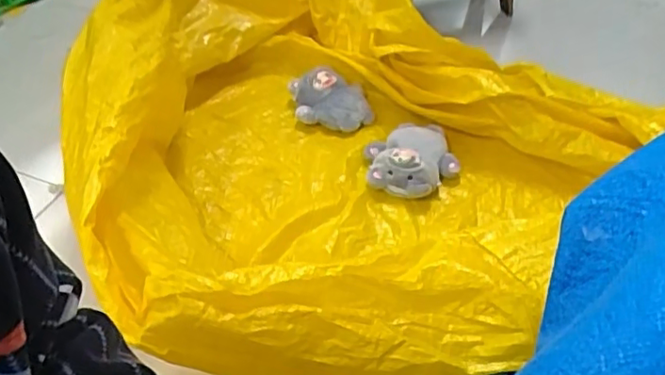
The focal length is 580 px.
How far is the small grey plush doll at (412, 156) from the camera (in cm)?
115.0
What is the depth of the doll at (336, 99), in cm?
122.0
